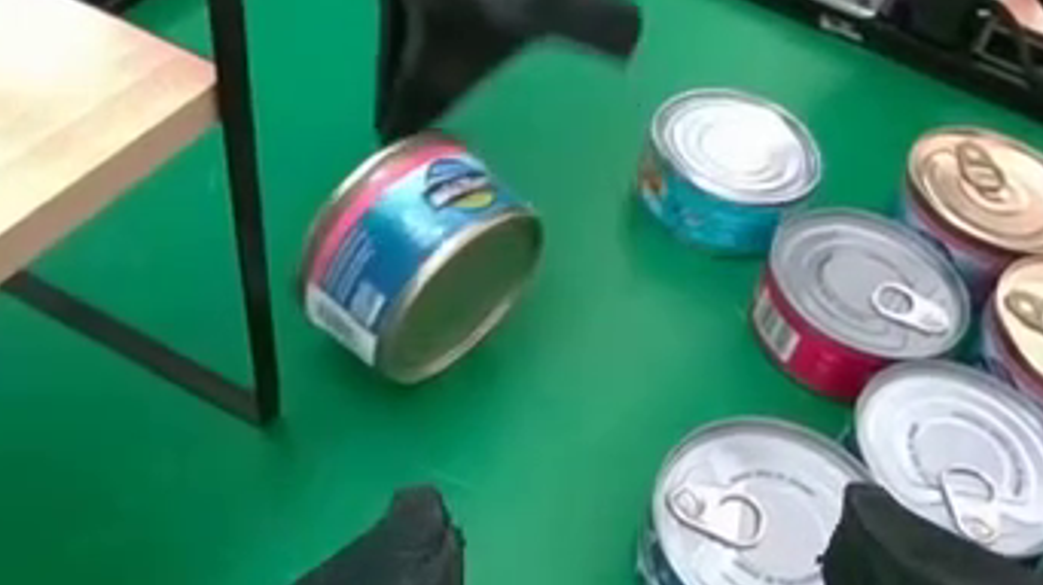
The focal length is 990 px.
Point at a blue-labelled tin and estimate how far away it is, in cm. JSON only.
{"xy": [727, 175], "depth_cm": 44.5}
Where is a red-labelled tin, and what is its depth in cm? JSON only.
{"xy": [861, 309], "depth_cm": 40.3}
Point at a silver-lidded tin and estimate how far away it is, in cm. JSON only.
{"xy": [754, 479], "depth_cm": 34.3}
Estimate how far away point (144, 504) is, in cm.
33.3
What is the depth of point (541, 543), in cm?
34.8
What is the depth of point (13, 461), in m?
0.334
